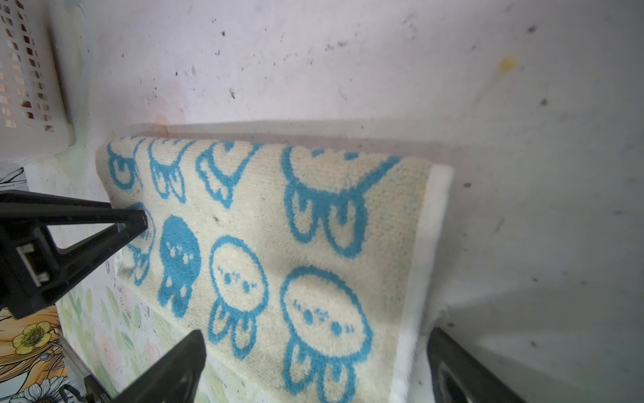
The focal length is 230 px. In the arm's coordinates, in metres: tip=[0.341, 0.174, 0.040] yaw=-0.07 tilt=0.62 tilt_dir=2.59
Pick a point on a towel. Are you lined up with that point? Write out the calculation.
Towel: at (282, 254)
Spot straight below the gripper: (329, 322)
Offset right in the picture ≈ -0.026 m
Offset up in the picture ≈ 0.027 m
Picture right, in the arm's axes = (cos(yaw), sin(yaw)) = (cos(-0.07), sin(-0.07)) = (0.998, -0.070)
Picture up, in the arm's axes = (-sin(yaw), cos(yaw)) = (0.070, 0.998)
Move = offset right * picture right + offset up * picture up = -0.026 * (0.998, -0.070) + 0.027 * (0.070, 0.998) = (-0.024, 0.029) m
Goal = tip + move = (0.341, 0.174) + (-0.024, 0.029) = (0.317, 0.203) m
Distance to move = sqrt((-0.024)^2 + 0.029^2) = 0.038 m
Lined up (within 0.02 m)? 0.038 >= 0.02, so no
